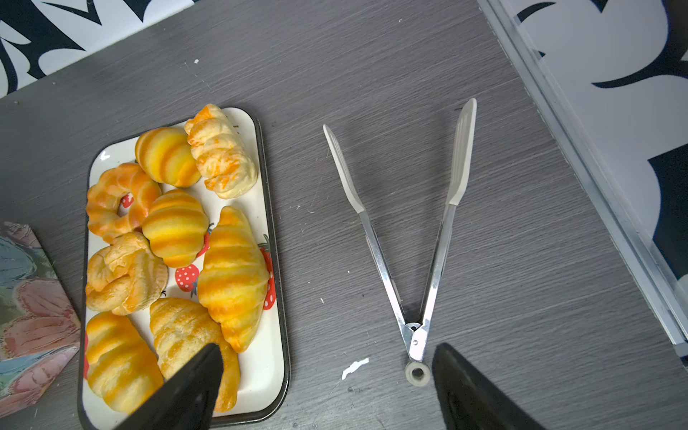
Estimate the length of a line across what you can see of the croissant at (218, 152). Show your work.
Physical size ≈ 5.8 cm
Edges: (196, 165), (241, 140)
Size in the image = sqrt((241 - 196)^2 + (165 - 140)^2) = 51 px
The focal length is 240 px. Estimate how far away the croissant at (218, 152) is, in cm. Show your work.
Depth = focal length * physical size / size in the image = 240 * 5.8 / 51 = 27.3 cm
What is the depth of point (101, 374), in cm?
26.3
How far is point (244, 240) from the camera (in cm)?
27.5
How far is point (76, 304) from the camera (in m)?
0.333
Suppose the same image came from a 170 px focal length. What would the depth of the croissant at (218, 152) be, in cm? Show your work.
Depth = focal length * physical size / size in the image = 170 * 5.8 / 51 = 19.3 cm
